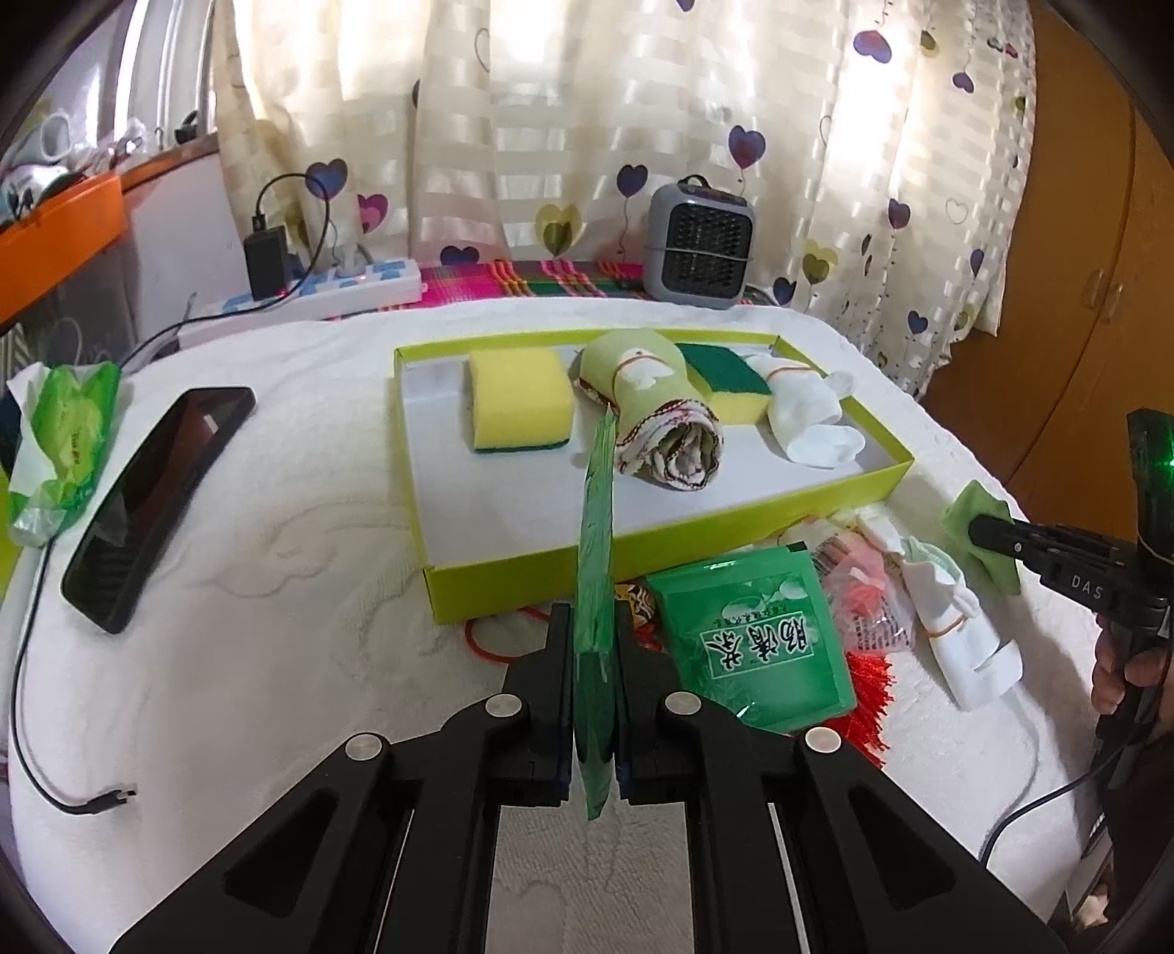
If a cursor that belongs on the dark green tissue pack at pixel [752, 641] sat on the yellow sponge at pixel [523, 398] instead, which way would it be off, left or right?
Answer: Left
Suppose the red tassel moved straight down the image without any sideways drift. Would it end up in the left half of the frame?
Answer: No
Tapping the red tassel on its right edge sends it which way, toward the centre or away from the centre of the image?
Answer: Toward the centre
